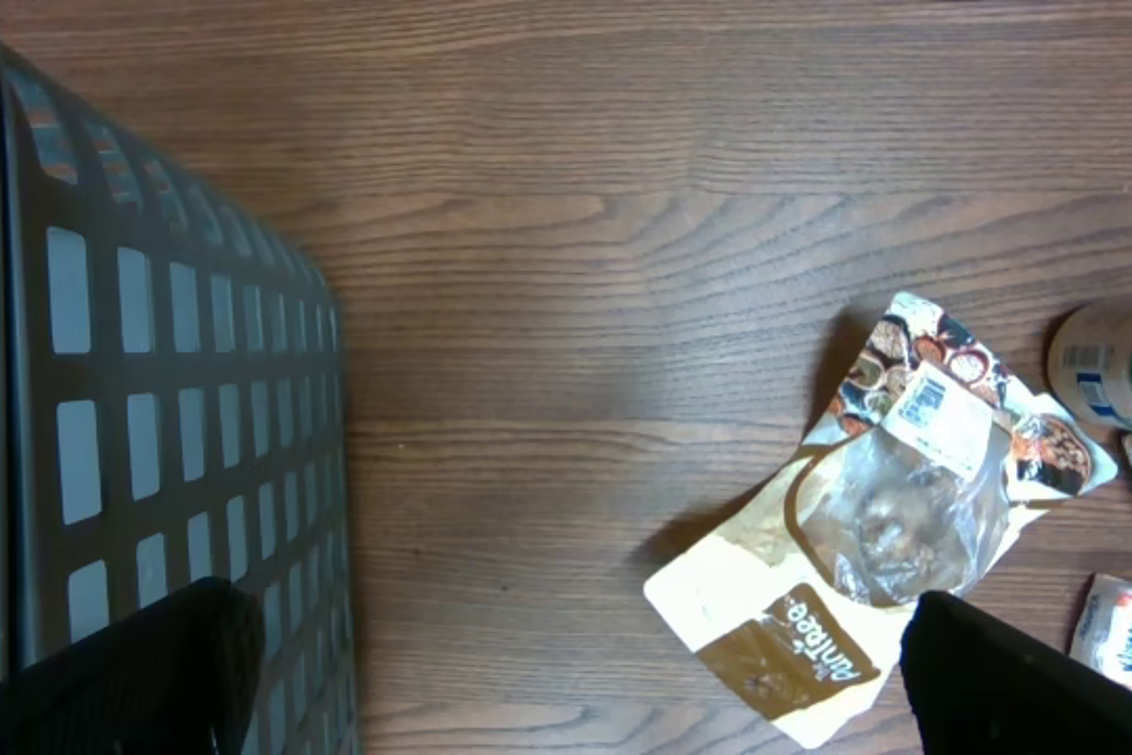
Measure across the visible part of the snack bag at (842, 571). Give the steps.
Actual span ≈ 20.7 cm
Edges: (737, 692), (1012, 376)
Apparent span = √((1012 - 737)² + (692 - 376)²) = 419 px
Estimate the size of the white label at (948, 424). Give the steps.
Actual span ≈ 4.9 cm
Edges: (903, 394), (987, 450)
Apparent span = √((987 - 903)² + (450 - 394)²) = 101 px
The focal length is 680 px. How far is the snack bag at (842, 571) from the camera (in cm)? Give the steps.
Distance from the camera = focal length × actual span / apparent span = 680 × 20.7 / 419 = 33.6 cm
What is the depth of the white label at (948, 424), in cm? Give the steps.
Distance from the camera = focal length × actual span / apparent span = 680 × 4.9 / 101 = 33.0 cm
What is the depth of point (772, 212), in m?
0.367
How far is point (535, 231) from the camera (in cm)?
37.3
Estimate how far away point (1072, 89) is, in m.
0.357
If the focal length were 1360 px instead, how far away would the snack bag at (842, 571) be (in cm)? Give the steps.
Distance from the camera = focal length × actual span / apparent span = 1360 × 20.7 / 419 = 67.2 cm
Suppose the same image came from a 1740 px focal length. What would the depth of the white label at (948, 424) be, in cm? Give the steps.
Distance from the camera = focal length × actual span / apparent span = 1740 × 4.9 / 101 = 84.4 cm
